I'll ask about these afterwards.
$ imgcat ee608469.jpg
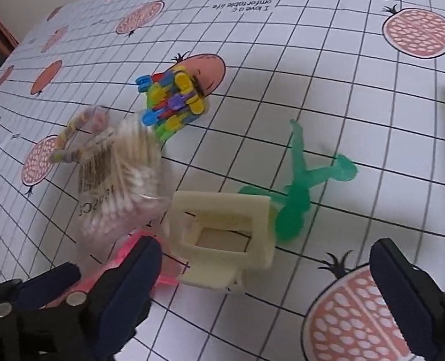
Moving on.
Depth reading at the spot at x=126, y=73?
10.7 inches
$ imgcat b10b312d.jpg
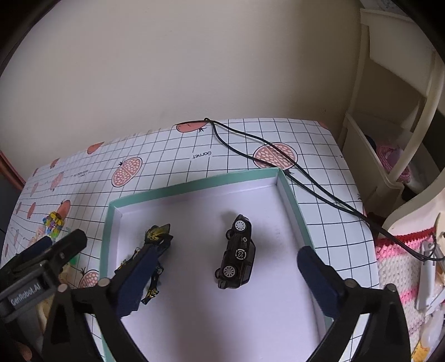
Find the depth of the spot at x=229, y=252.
5.9 inches
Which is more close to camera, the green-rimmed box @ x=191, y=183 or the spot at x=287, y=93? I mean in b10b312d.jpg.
the green-rimmed box @ x=191, y=183
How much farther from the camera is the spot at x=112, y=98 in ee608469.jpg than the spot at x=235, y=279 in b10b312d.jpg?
5.1 inches
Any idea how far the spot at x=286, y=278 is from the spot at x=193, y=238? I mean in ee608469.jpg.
2.1 inches
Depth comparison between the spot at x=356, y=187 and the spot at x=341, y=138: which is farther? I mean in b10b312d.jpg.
the spot at x=341, y=138
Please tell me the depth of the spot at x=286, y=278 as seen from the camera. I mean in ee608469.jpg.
5.5 inches
